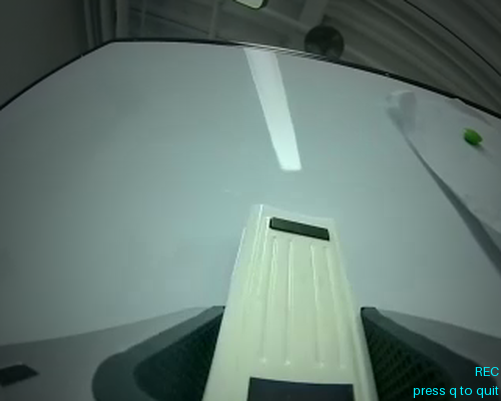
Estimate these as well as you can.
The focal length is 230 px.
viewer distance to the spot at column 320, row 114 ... 25.0 centimetres
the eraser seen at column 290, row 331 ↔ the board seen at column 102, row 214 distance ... 16.1 centimetres
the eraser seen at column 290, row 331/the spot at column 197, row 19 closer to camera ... The eraser seen at column 290, row 331
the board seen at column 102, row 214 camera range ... 17.0 centimetres
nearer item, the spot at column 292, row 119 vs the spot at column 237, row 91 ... The spot at column 292, row 119
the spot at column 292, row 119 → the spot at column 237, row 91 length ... 9.1 centimetres
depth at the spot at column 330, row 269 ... 9.7 centimetres
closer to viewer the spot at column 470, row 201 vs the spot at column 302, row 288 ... The spot at column 302, row 288
